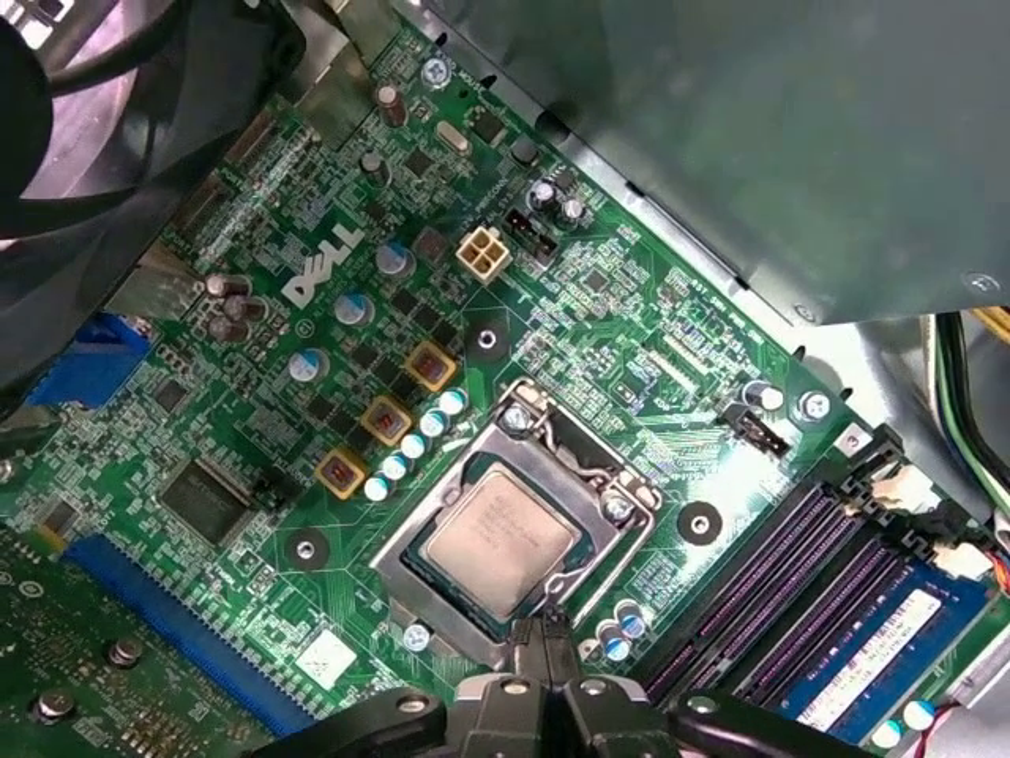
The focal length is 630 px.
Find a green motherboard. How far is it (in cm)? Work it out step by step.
Position in the image: (594, 315)
Opposite edges: (236, 650), (621, 208)
Apparent size = sqrt((621 - 236)**2 + (650 - 208)**2) = 586 px
Physical size ~ 15.9 cm
Depth = focal length * physical size / apparent size = 630 * 15.9 / 586 = 17.1 cm
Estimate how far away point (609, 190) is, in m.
0.172
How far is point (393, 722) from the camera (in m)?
0.094
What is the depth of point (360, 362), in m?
0.167
